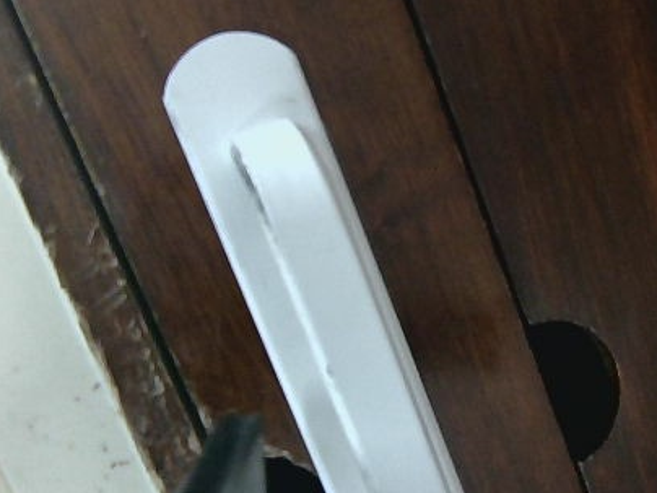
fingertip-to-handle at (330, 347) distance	3.8 centimetres
